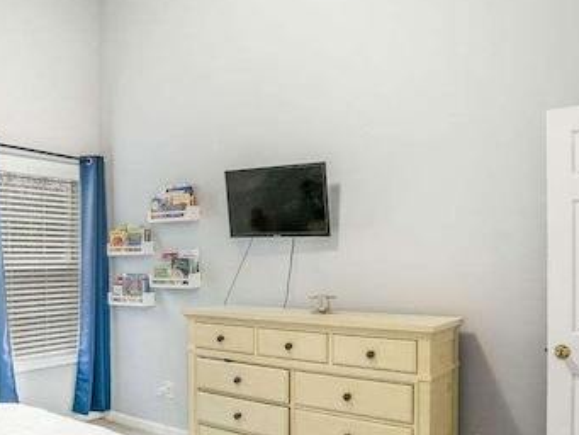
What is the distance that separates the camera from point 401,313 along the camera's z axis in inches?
123

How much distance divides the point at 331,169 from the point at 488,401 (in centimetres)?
156

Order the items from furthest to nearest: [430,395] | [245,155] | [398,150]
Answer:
1. [245,155]
2. [398,150]
3. [430,395]

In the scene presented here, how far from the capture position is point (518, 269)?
9.27 ft

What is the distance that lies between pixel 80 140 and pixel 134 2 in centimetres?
116

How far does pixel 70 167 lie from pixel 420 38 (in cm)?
281

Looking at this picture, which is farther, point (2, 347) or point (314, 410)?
point (2, 347)

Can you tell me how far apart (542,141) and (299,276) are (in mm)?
1569

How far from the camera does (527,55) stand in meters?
2.86

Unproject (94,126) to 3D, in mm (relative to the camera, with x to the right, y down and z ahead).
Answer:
(-1603, -737, 4689)

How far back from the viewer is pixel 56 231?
437cm

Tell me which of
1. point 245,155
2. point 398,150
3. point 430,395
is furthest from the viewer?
point 245,155

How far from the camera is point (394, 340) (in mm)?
2649

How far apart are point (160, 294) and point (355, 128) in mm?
1981

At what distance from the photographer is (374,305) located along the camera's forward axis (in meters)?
3.25

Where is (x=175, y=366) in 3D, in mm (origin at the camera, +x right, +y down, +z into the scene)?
(-842, 1102, 4122)

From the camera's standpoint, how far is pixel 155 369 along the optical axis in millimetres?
4263

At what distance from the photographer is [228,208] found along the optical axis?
12.3 ft

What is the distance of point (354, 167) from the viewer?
336cm

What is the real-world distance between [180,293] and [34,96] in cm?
183

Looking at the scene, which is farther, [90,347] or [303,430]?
[90,347]

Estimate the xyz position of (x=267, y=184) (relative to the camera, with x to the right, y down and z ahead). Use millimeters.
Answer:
(-137, -196, 3490)

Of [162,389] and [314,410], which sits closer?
[314,410]
